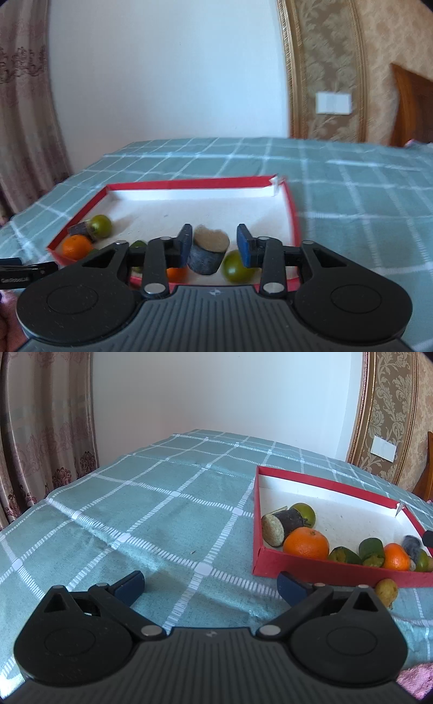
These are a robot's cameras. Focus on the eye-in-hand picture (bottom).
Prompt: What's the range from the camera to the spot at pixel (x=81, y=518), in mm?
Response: Close to 207 mm.

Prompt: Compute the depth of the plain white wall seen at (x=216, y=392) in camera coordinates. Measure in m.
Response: Around 0.697 m.

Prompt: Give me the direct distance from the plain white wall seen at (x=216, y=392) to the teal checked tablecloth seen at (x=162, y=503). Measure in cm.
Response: Somewhere around 68.6 cm.

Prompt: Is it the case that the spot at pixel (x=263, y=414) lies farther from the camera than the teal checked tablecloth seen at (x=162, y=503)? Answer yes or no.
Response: yes

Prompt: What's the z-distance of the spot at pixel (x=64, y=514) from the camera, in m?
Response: It's about 0.212 m away.

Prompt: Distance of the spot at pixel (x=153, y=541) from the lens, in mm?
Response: The depth is 191 mm.

